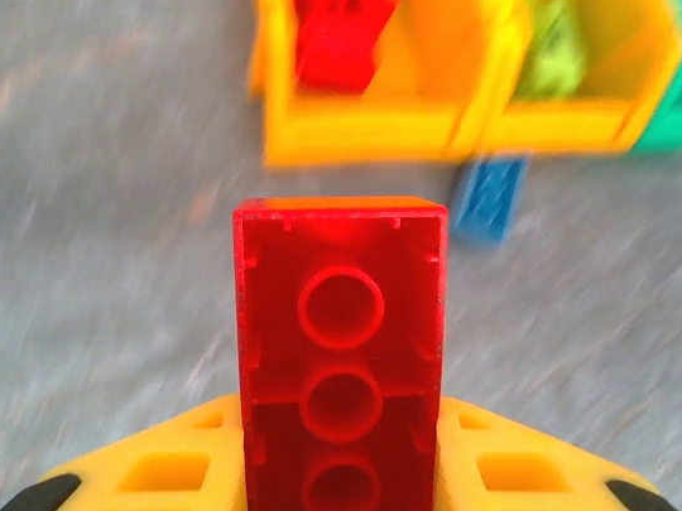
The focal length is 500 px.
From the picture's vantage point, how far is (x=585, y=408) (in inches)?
12.18

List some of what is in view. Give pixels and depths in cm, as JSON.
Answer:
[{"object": "red brick", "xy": [340, 367], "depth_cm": 7.5}]

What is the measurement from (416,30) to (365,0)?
1.84 inches

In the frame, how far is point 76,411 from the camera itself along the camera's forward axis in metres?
0.229

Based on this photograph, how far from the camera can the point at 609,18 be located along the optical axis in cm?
31.9

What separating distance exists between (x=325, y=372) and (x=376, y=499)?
0.071ft

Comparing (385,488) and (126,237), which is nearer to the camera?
(385,488)

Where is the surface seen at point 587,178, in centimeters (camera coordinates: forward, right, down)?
(34.7, 17.3, -5.4)

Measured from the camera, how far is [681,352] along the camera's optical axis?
13.40 inches

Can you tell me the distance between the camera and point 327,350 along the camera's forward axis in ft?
0.251

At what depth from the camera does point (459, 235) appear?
0.306m

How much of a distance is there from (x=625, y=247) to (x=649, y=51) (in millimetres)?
128

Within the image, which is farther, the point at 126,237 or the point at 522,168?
the point at 522,168

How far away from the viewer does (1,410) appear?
0.221 m

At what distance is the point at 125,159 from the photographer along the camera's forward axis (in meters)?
0.258

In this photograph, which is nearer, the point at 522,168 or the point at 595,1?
the point at 522,168

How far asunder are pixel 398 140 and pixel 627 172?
20.1cm

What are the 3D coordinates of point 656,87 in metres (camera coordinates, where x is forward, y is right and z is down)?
(0.296, 0.189, -0.101)
